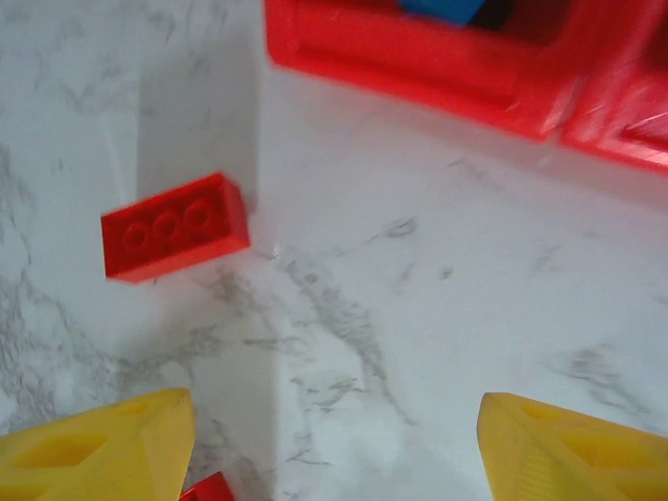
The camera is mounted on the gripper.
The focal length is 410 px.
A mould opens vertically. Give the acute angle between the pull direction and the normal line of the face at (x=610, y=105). 51 deg
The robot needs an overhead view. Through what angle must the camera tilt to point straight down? 19 deg
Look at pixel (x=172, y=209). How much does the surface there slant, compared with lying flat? 2 deg
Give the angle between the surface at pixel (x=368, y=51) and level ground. 51 deg
